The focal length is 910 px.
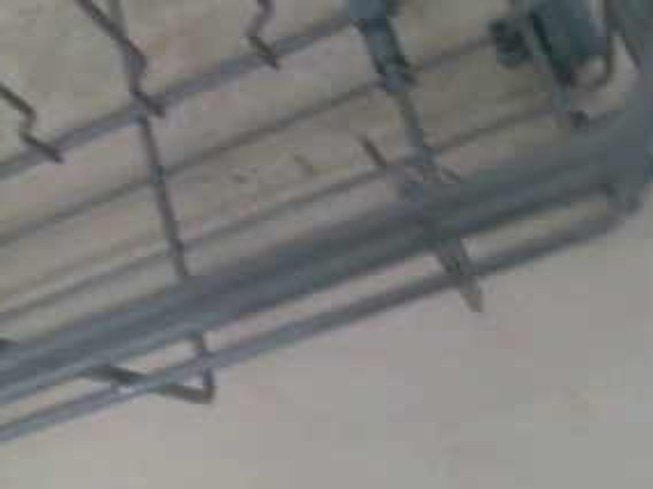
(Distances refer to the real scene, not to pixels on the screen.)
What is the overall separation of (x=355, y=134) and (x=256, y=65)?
0.169 ft

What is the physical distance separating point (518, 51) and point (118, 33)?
0.532ft

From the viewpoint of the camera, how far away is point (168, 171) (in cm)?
34.8

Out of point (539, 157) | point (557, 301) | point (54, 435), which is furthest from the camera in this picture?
point (54, 435)

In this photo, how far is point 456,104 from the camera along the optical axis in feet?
1.06

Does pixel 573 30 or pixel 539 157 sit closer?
pixel 539 157

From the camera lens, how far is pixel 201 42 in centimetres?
36.3

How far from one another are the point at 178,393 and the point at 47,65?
157 mm

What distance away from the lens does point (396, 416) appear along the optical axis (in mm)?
305

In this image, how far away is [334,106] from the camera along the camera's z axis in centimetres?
33.7

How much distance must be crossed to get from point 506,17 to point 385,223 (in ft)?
0.60

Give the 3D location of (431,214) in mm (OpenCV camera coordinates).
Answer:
(18, -5, 158)

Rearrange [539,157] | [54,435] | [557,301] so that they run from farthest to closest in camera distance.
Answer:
[54,435] → [557,301] → [539,157]

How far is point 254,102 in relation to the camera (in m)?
0.35

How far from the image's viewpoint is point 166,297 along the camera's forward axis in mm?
165

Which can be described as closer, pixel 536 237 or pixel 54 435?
pixel 536 237

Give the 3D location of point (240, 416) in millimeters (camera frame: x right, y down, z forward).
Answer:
(-31, 61, 319)

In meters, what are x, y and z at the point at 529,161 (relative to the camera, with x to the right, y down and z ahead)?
(0.033, -0.014, 0.154)

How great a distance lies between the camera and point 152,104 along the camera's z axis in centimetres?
34.9

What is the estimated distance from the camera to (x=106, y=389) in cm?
33.4

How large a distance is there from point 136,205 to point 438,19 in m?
0.13

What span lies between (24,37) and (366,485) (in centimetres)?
24.1
